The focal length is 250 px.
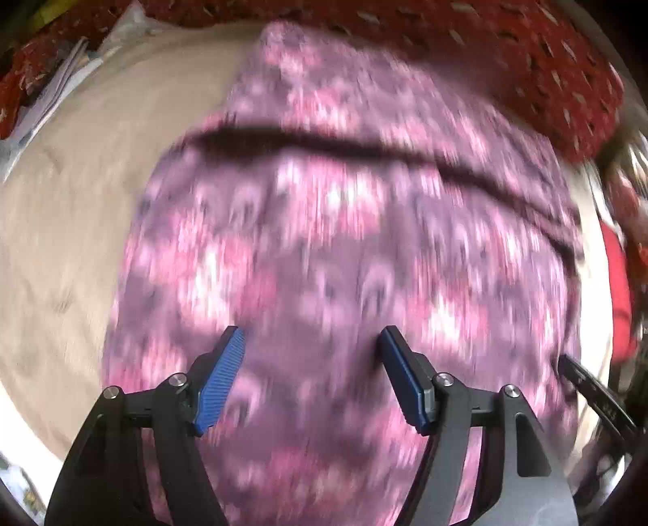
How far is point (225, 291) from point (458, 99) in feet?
1.060

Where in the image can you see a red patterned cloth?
(506,53)

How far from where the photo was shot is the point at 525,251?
0.512 feet

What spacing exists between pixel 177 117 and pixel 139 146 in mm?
38

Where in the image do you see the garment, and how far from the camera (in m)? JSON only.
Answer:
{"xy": [344, 251], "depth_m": 0.128}

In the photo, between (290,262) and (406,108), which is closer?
(290,262)

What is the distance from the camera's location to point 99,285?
4.49 inches

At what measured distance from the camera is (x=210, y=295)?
11.2 centimetres

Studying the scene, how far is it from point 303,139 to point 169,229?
101 millimetres

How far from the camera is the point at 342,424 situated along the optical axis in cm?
10.1

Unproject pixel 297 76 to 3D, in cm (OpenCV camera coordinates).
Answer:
(-1.6, -17.1, 17.8)

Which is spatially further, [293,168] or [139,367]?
[293,168]

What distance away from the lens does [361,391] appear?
108 millimetres

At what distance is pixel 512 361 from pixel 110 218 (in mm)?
290

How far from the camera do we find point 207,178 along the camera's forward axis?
0.436 ft

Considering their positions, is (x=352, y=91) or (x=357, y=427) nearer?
(x=357, y=427)

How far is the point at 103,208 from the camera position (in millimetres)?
128

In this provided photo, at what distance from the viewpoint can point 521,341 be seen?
0.417 ft

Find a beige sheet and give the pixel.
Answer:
[60,226]

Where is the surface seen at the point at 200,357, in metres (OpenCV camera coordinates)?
(-0.043, 0.034, 0.082)
